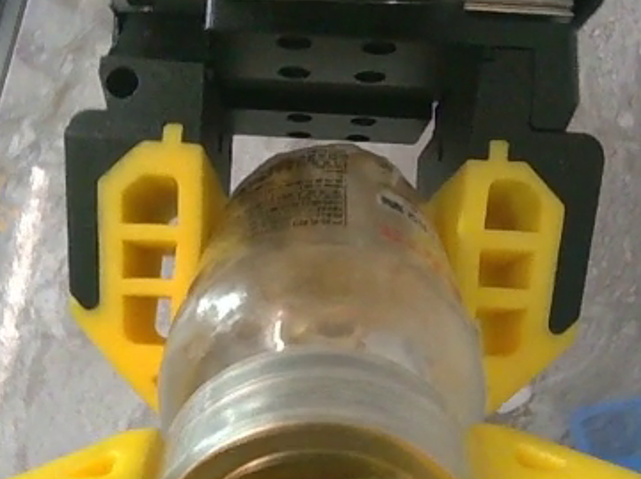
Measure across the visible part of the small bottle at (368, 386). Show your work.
Physical size ≈ 5.3 cm
Opposite edges: (158, 389), (483, 385)
Apparent size = √((483 - 158)² + (389 - 385)²) = 325 px
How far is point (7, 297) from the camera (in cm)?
35.2
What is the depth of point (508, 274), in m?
0.135
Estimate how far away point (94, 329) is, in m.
0.134
